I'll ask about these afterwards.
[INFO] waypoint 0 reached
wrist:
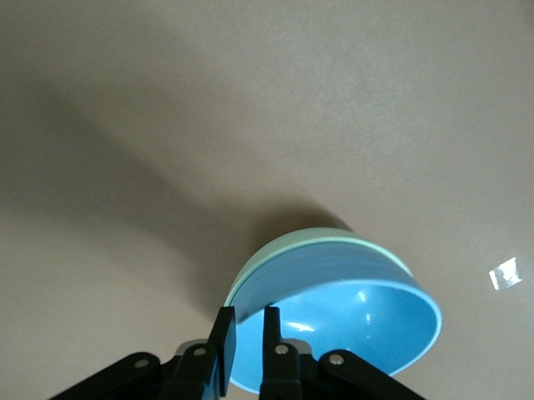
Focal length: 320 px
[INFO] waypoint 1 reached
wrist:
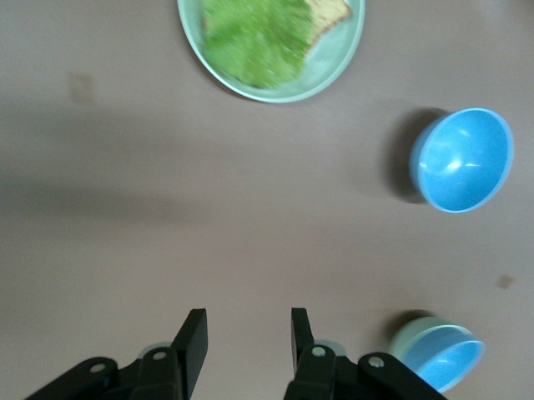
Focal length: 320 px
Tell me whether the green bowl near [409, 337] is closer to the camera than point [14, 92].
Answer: Nope.
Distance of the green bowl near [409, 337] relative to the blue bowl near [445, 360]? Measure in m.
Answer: About 0.06 m.
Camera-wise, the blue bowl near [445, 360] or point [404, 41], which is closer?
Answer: Point [404, 41].
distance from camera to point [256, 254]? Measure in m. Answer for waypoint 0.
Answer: About 0.21 m.
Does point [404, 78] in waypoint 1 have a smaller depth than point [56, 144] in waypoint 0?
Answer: Nope.
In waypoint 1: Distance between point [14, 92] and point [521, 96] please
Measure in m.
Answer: About 0.64 m.
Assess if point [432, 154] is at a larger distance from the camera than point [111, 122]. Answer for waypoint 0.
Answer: Yep.
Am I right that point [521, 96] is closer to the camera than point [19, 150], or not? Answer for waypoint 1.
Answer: Nope.
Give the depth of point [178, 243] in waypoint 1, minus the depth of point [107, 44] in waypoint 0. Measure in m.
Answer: 0.23 m.
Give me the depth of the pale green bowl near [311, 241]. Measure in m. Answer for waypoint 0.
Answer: About 0.19 m.
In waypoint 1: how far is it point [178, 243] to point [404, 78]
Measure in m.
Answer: About 0.36 m.
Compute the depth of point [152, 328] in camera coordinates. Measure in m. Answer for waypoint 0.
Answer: About 0.27 m.
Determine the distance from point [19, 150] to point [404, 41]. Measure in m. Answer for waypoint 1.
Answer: About 0.47 m.
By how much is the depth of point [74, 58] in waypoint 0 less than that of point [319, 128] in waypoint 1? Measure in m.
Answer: 0.23 m.
